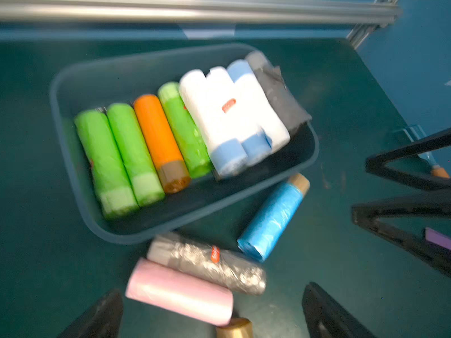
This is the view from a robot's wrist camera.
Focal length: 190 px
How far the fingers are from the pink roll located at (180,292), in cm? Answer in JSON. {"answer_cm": 15.1}
